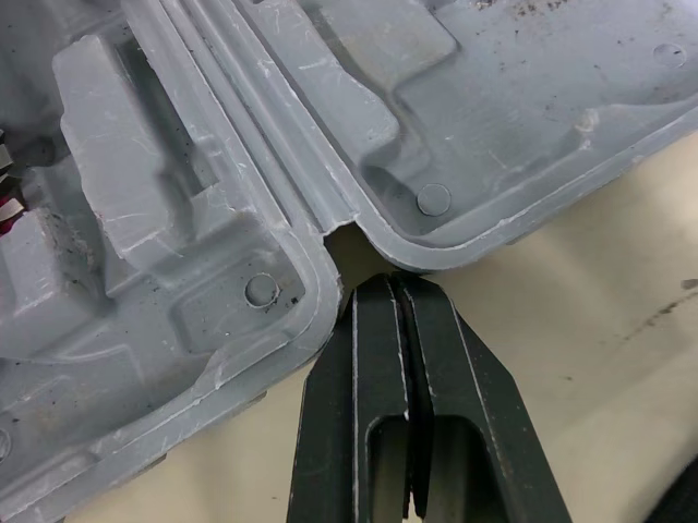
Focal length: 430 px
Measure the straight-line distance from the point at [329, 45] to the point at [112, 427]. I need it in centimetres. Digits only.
10.6
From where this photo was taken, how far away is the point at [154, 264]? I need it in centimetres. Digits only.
9.9
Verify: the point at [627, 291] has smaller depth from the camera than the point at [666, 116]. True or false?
false
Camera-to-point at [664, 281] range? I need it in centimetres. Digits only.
10.6
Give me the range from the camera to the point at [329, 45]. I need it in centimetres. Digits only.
11.1
